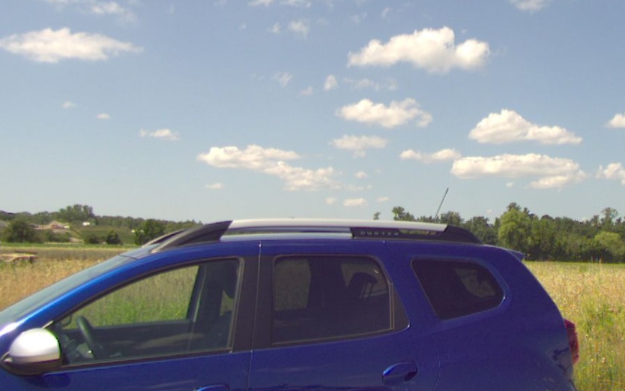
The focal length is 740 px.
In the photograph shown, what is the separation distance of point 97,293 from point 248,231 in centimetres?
92

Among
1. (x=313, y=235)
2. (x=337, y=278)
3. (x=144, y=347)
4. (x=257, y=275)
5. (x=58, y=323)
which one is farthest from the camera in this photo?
(x=337, y=278)

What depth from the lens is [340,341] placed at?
15.5 ft

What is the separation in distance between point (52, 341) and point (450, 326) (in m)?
1.82

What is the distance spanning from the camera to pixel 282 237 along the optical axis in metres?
3.57

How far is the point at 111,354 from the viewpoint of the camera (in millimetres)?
4470

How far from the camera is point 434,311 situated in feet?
11.9

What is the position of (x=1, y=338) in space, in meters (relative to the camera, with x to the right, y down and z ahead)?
(-1.25, 0.56, 3.08)

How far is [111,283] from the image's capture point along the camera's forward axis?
3.27 meters

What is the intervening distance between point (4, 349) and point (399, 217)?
1.97m

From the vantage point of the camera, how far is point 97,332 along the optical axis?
4.57m

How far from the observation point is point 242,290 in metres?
3.37

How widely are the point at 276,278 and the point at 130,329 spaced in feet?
4.81

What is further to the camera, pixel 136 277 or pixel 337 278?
pixel 337 278

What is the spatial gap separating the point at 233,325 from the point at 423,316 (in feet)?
3.12

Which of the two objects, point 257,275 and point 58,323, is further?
point 257,275

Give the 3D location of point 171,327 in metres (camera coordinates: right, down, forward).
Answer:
(-0.86, 0.78, 4.57)

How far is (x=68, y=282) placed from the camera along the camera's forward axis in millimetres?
3368

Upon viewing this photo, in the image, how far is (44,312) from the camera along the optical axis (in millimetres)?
3119

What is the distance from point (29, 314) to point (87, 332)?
144 centimetres

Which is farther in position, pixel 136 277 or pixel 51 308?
pixel 136 277

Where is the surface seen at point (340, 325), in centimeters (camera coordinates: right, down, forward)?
(19, 83, 489)

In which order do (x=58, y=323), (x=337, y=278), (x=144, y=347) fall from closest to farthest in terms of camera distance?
(x=58, y=323) < (x=144, y=347) < (x=337, y=278)
